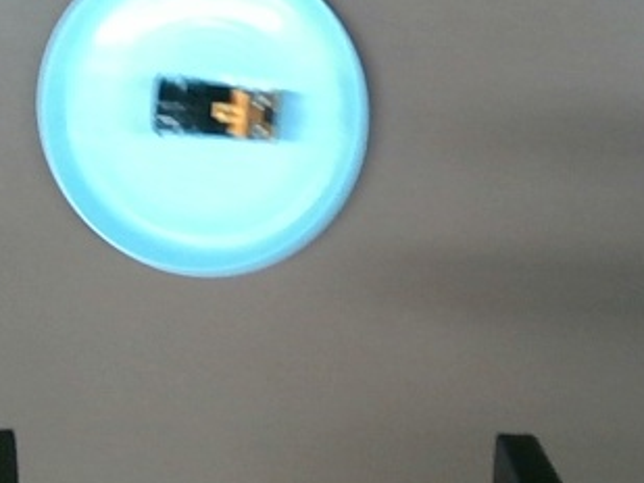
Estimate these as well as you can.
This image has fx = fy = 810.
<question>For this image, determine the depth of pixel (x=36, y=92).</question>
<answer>approximately 0.470 m</answer>
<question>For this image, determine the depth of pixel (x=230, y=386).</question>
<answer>approximately 0.505 m</answer>
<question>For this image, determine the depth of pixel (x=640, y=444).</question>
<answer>approximately 0.497 m</answer>
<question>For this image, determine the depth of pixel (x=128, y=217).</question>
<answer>approximately 0.475 m</answer>
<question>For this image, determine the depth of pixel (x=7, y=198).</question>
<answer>approximately 0.486 m</answer>
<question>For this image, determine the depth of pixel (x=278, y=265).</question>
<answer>approximately 0.485 m</answer>
